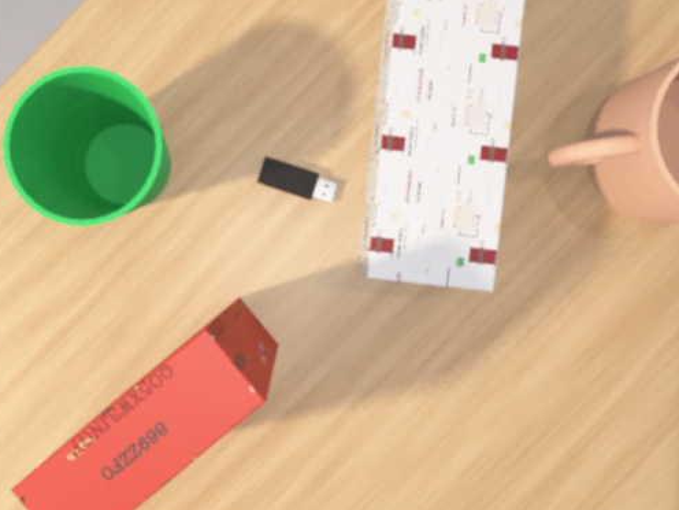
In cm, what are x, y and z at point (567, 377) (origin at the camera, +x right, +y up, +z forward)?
(13.6, -7.3, 48.6)

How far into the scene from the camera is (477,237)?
411mm

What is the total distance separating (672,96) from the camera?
482 mm

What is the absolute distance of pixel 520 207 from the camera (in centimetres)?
48.3

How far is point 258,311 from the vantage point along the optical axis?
1.563 feet

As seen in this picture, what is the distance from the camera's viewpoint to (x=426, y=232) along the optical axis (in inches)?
16.12

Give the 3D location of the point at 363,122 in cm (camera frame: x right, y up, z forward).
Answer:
(1.4, 8.0, 47.7)

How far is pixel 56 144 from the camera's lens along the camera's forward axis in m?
0.423

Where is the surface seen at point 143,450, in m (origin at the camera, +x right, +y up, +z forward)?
(-0.077, -0.076, 0.307)

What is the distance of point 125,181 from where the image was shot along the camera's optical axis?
18.38 inches

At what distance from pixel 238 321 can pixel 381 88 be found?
0.512ft

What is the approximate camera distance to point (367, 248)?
0.423m

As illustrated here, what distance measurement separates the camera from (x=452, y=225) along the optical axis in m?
0.410
